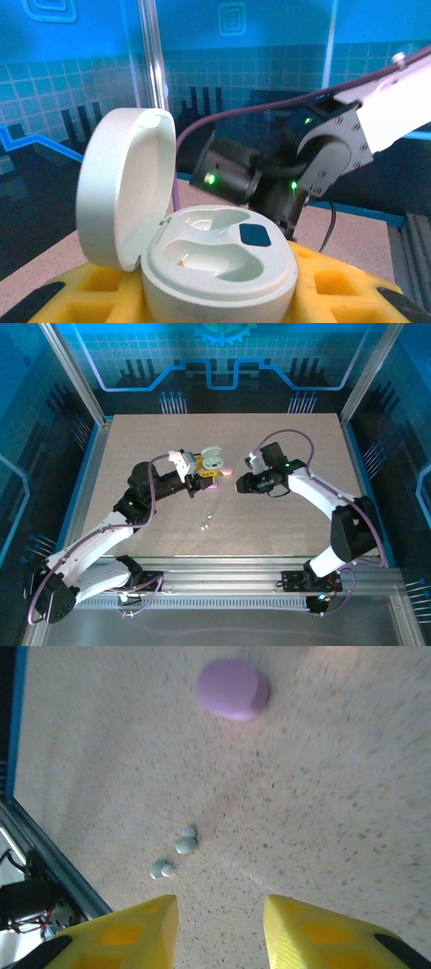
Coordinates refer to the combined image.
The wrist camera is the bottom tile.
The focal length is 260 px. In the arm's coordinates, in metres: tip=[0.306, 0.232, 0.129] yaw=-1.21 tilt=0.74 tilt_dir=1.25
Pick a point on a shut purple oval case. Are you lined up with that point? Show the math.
Shut purple oval case: at (232, 687)
Where the gripper would land if lowered vertically: (315, 855)
Gap right in the image ≈ -0.051 m
Gap up in the image ≈ 0.124 m
Image right, in the arm's axes = (cos(yaw), sin(yaw)) = (cos(-1.21), sin(-1.21)) = (0.353, -0.936)
Image up, in the arm's axes = (-sin(yaw), cos(yaw)) = (0.936, 0.353)
Move = gap right * image right + gap up * image up = -0.051 * (0.353, -0.936) + 0.124 * (0.936, 0.353) = (0.098, 0.092) m
Target = tip + move = (0.306, 0.232) + (0.098, 0.092) = (0.404, 0.324) m
Length of the move = sqrt(0.098^2 + 0.092^2) = 0.134 m
Lined up (within 0.02 m)? 0.134 >= 0.02, so no
